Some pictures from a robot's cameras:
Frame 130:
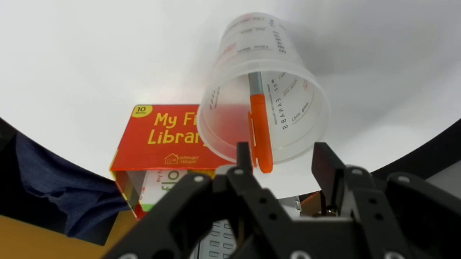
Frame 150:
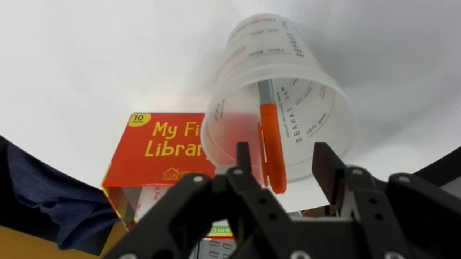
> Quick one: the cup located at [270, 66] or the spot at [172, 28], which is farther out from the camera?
The spot at [172, 28] is deeper.
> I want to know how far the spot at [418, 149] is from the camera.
That's 0.340 meters.
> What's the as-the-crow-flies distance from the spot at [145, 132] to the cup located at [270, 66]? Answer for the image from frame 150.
They're about 0.170 meters apart.
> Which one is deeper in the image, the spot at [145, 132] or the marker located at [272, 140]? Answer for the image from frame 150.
the spot at [145, 132]
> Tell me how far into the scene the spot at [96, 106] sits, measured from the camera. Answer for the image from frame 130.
Its depth is about 0.320 meters.
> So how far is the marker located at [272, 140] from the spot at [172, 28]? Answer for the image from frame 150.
That's roughly 0.131 meters.
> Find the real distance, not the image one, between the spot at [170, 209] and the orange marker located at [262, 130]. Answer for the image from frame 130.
The distance is about 0.123 meters.
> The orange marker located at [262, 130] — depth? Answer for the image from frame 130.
0.208 meters, roughly.
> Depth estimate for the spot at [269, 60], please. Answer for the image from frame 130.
I'd estimate 0.167 meters.
